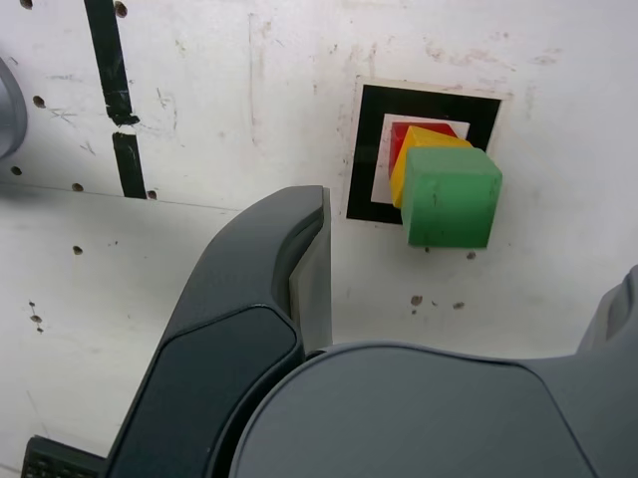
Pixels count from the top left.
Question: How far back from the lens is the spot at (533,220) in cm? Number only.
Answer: 31

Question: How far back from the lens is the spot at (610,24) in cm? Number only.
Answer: 24

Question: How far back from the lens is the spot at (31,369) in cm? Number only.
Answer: 46

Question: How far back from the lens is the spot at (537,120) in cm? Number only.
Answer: 27

